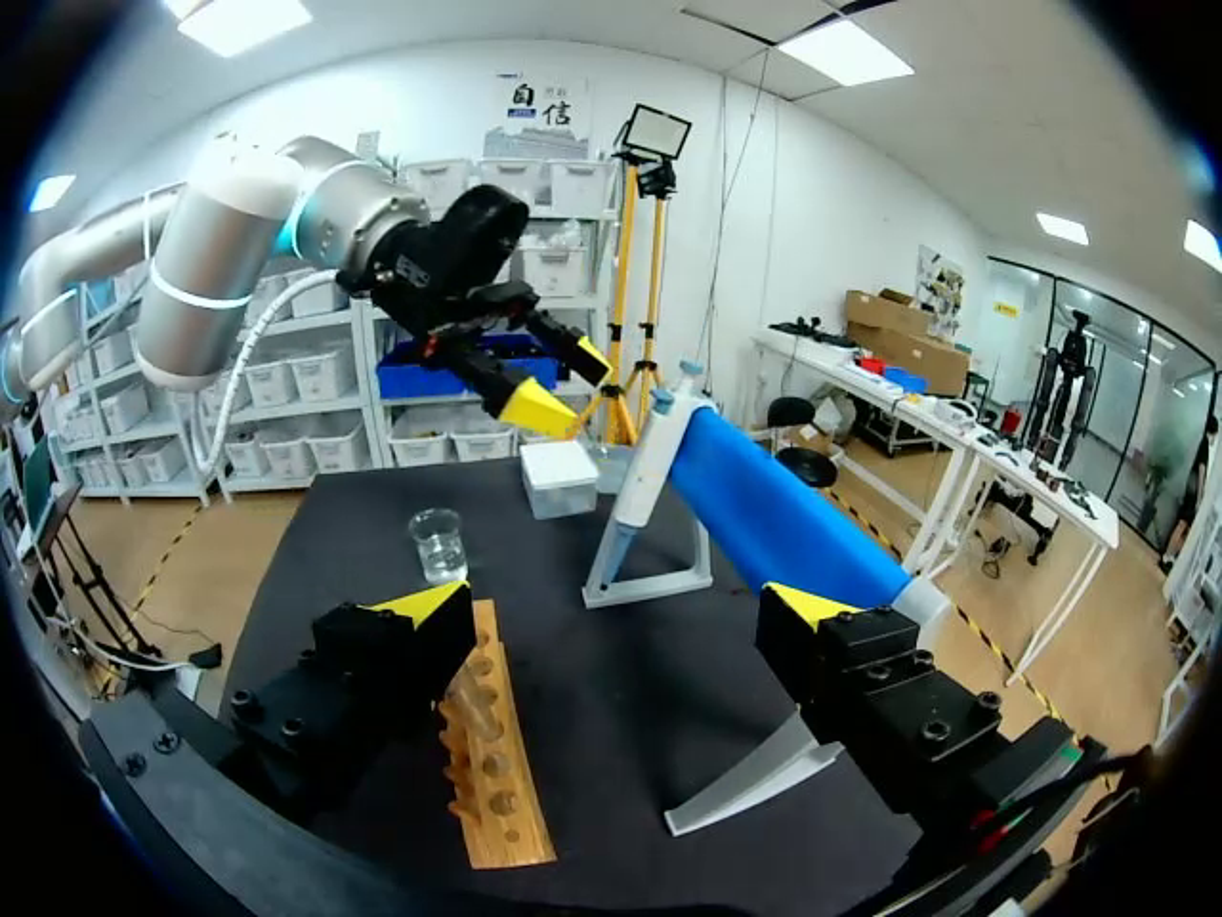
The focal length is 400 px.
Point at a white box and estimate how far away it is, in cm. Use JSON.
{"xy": [558, 469], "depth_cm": 62.0}
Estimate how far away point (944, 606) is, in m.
0.115
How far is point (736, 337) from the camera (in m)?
2.682
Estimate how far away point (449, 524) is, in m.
0.459
